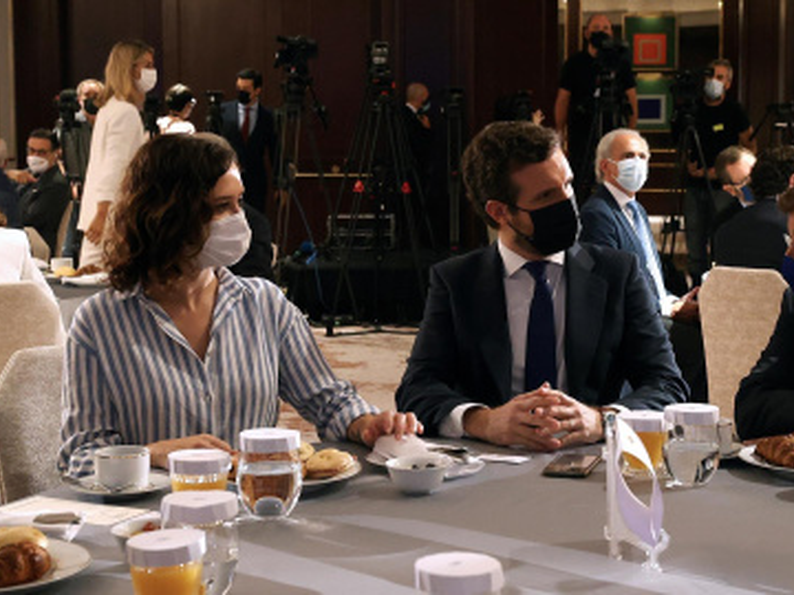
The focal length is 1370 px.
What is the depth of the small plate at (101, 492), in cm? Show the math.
Edges: (69, 488), (170, 480)
Real size ~ 15.4 cm
Size in pixels = sqrt((170 - 69)**2 + (488 - 480)**2) = 101 px
Depth = focal length * real size / size in pixels = 1370 * 15.4 / 101 = 208.9 cm
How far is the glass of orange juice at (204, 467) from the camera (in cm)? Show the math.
Edges: (168, 468), (232, 465)
Real size ~ 8.9 cm
Size in pixels = sqrt((232 - 168)**2 + (468 - 465)**2) = 64 px
Depth = focal length * real size / size in pixels = 1370 * 8.9 / 64 = 190.5 cm
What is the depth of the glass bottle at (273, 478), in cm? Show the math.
Edges: (269, 427), (269, 518)
Real size ~ 12.9 cm
Size in pixels = 518 - 427 = 91 px
Depth = focal length * real size / size in pixels = 1370 * 12.9 / 91 = 194.2 cm
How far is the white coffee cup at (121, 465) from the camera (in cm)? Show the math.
Edges: (94, 468), (150, 468)
Real size ~ 8.4 cm
Size in pixels = 150 - 94 = 56 px
Depth = focal length * real size / size in pixels = 1370 * 8.4 / 56 = 205.5 cm
